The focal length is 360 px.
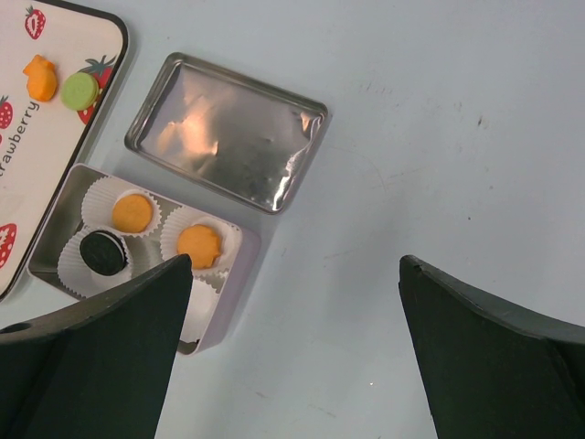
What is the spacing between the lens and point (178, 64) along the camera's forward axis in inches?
15.28

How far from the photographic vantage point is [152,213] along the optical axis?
1.161ft

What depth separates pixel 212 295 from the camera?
321mm

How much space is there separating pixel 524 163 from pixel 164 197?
321mm

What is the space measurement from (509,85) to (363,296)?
0.229 meters

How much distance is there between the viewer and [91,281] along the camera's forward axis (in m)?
0.349

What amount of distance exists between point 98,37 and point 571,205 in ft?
1.688

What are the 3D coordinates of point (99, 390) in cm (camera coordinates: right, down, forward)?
(-4.5, 3.9, 8.1)

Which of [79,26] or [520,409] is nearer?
[520,409]

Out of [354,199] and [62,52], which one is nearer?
[354,199]

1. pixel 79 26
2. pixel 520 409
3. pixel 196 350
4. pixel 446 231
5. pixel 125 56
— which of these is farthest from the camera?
pixel 79 26

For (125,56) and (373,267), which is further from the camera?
(125,56)

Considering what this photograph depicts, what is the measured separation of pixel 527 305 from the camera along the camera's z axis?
0.284 metres

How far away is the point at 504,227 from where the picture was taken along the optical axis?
0.975 feet

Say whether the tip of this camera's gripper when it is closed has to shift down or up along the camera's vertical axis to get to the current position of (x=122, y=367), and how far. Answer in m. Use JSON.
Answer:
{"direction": "down", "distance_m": 0.021}

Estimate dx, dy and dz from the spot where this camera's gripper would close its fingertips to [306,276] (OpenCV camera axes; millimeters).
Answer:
(10, 33, 174)

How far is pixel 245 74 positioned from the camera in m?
0.370

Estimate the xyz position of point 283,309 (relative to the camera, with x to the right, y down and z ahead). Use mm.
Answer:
(-11, 79, 322)

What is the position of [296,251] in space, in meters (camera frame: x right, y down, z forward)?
(0.000, 0.028, 0.329)

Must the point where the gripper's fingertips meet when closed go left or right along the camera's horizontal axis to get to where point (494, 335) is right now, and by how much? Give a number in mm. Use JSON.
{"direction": "right", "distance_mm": 44}

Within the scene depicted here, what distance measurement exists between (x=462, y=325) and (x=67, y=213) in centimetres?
37.1

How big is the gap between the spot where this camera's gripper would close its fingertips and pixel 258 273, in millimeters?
189

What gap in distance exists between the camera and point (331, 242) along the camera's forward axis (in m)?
0.324

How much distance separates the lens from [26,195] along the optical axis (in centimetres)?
39.7

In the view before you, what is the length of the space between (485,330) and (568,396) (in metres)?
0.023

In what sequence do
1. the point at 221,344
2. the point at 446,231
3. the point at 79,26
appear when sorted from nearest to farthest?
the point at 446,231 < the point at 221,344 < the point at 79,26

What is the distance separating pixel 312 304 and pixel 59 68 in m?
0.402
